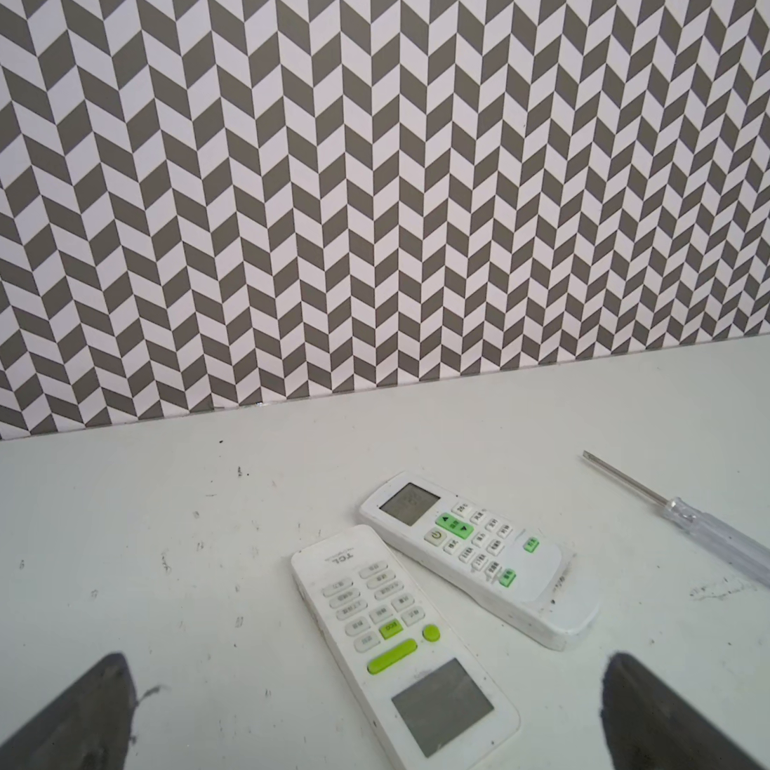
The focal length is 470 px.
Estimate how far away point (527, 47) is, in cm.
40.9
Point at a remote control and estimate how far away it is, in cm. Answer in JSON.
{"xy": [440, 712], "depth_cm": 21.1}
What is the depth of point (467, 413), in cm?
43.9
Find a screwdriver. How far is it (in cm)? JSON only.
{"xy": [721, 539], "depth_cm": 29.8}
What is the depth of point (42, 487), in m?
0.37
